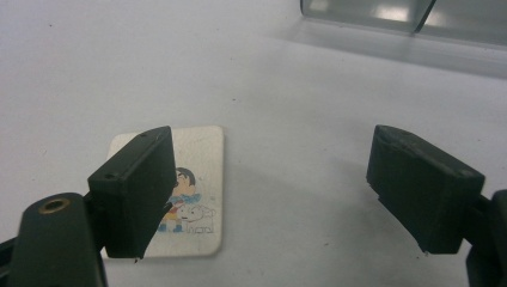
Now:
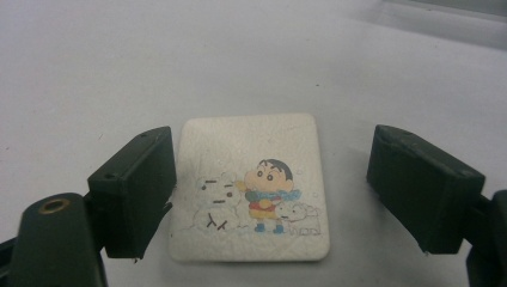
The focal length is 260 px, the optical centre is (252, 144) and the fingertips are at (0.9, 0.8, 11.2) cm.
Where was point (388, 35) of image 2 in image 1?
[302, 51]
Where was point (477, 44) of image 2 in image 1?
[379, 57]
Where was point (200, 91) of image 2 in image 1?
[132, 109]
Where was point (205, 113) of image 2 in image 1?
[133, 128]
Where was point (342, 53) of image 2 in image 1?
[259, 69]
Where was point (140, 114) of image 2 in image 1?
[80, 131]
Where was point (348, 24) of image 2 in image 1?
[268, 43]
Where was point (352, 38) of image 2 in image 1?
[270, 56]
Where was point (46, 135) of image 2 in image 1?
out of view
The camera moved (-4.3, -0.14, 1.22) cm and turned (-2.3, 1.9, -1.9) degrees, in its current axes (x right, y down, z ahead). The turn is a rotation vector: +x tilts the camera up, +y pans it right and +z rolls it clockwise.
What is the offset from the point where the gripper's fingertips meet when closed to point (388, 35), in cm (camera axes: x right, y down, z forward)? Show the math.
Match in image 1: (302, 51)
Lens distortion: small
With the camera's turn undone = (302, 51) rotated by (2.3, -1.9, 1.9) degrees = (297, 41)
Shift in x = 297 − 388 = -91 px
Pixels from centre = 297 − 252 = 45 px
Depth = (focal length × move right − pixels from centre × move ahead) ÷ shift = (260 × (-4.3) − 45 × 1.22) ÷ (-91) = (-1118 − 54.9) ÷ (-91) = -1172.9 ÷ (-91) = 12.9 cm
Right of the camera = (x − centre x) × depth ÷ focal length = (388 − 252) × 12.9 ÷ 260 = 6.7 cm
Down from the camera = (y − centre y) × depth ÷ focal length = (35 − 144) × 12.9 ÷ 260 = -5.4 cm
Offset = (right, down, depth) − fingertips = (6.7, -5.4, 12.9) − (0.9, 0.8, 11.2) = (5.8, -6.2, 1.7) cm
Is that point where the fingertips would close? no
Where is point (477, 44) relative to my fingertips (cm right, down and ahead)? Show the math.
Match in image 1: (379, 57)
Lens distortion: small
With the camera's turn undone = (379, 57) rotated by (2.3, -1.9, 1.9) degrees = (373, 51)
Shift in x = 373 − 477 = -104 px
Pixels from centre = 373 − 252 = 121 px
Depth = (focal length × move right − pixels from centre × move ahead) ÷ shift = (260 × (-4.3) − 121 × 1.22) ÷ (-104) = (-1118 − 147.62) ÷ (-104) = -1265.62 ÷ (-104) = 12.2 cm
Right of the camera = (x − centre x) × depth ÷ focal length = (477 − 252) × 12.2 ÷ 260 = 10.6 cm
Down from the camera = (y − centre y) × depth ÷ focal length = (44 − 144) × 12.2 ÷ 260 = -4.7 cm
Offset = (right, down, depth) − fingertips = (10.6, -4.7, 12.2) − (0.9, 0.8, 11.2) = (9.7, -5.5, 1.0) cm
Is that point where the fingertips would close? no
